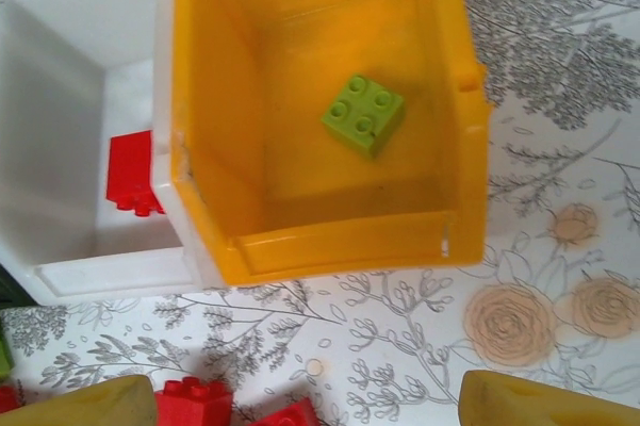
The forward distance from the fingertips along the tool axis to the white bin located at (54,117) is 19.1 cm.
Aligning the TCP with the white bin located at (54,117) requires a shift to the left.
